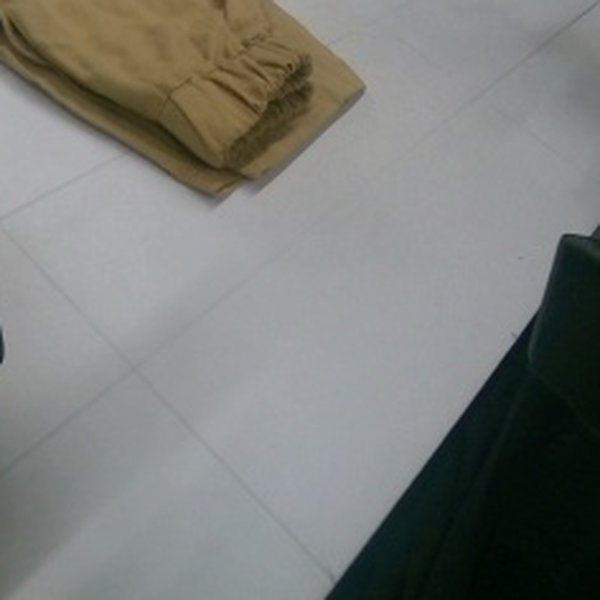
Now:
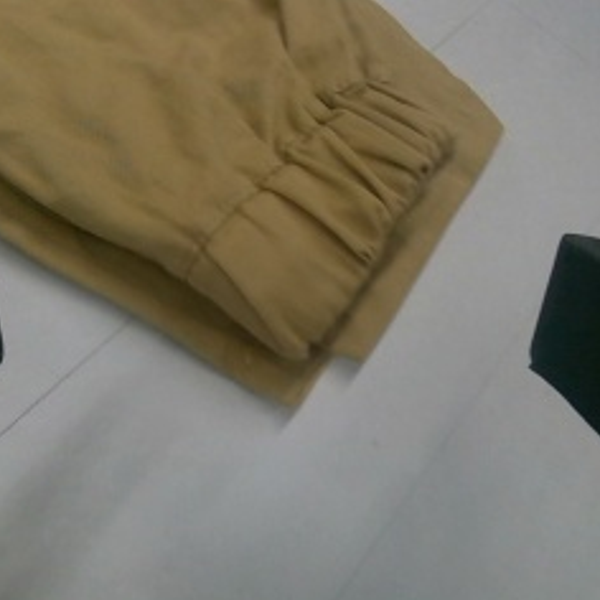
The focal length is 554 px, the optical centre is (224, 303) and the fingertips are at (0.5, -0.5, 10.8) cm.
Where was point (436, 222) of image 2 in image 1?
[314, 125]
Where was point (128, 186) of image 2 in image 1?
[130, 70]
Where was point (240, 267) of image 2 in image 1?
[188, 105]
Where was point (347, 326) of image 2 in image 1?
[250, 162]
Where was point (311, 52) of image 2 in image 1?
[240, 23]
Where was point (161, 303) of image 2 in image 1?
[145, 141]
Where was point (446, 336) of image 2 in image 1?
[315, 182]
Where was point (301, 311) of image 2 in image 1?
[219, 129]
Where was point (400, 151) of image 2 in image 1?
[278, 59]
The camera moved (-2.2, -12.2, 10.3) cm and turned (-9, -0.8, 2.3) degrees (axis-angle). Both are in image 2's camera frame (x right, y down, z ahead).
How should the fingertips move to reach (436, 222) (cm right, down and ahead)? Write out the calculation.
In image 1: (314, 125)
Lens distortion: small
Without the rotation = (314, 125) rotated by (9, 0.8, -2.3) degrees = (319, 18)
Parallax in y = 18 - 222 = -204 px
Pixels from centre = 18 - 303 = -285 px
Depth = (focal length × move down - pixels from centre × move ahead) / parallax = (554 × (-12.2) - (-285) × 10.3) / (-204) = (-6758.8 - (-2935.5)) / (-204) = -3823.3 / (-204) = 18.7 cm
Right of the camera = (x - centre x) × depth / focal length = (436 - 224) × 18.7 / 554 = 7.2 cm
Down from the camera = (y - centre y) × depth / focal length = (222 - 303) × 18.7 / 554 = -2.7 cm
From the fingertips = (right, down, depth) - fingertips = (7.2, -2.7, 18.7) - (0.5, -0.5, 10.8) = (6.7, -2.2, 7.9) cm
Between the fingers? no
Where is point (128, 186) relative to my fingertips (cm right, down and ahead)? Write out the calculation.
In image 1: (130, 70)
Lens distortion: small
Without the rotation = (130, 70) rotated by (9, 0.8, -2.3) degrees = (119, -36)
Parallax in y = -36 - 186 = -222 px
Pixels from centre = -36 - 303 = -339 px
Depth = (focal length × move down - pixels from centre × move ahead) / parallax = (554 × (-12.2) - (-339) × 10.3) / (-222) = (-6758.8 - (-3491.7)) / (-222) = -3267.1 / (-222) = 14.7 cm
Right of the camera = (x - centre x) × depth / focal length = (128 - 224) × 14.7 / 554 = -2.5 cm
Down from the camera = (y - centre y) × depth / focal length = (186 - 303) × 14.7 / 554 = -3.1 cm
From the fingertips = (right, down, depth) - fingertips = (-2.5, -3.1, 14.7) - (0.5, -0.5, 10.8) = (-3.0, -2.6, 3.9) cm
Between the fingers? no
